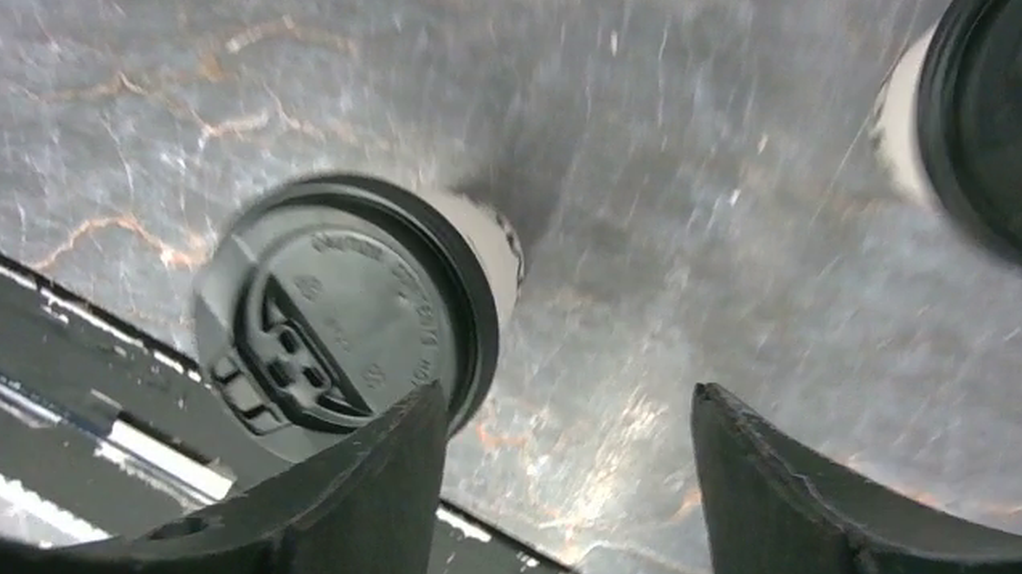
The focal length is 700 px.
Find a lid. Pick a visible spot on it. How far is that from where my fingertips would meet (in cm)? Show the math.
Where the fingertips would meet: at (567, 399), depth ≈ 15.0 cm
Lid: at (344, 301), depth ≈ 19.4 cm
Ahead = object depth - fingertip depth = 19.4 - 15.0 = 4.4 cm
Right of the fingertips ≈ -6.3 cm
Down from the fingertips ≈ -2.2 cm
Distance = sqrt(ahead^2 + right^2 + down^2) = sqrt(4.4^2 + (-6.3)^2 + (-2.2)^2) = 8.0 cm
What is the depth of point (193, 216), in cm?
32.8
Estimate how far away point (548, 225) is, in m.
0.304
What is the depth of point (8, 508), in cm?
38.3
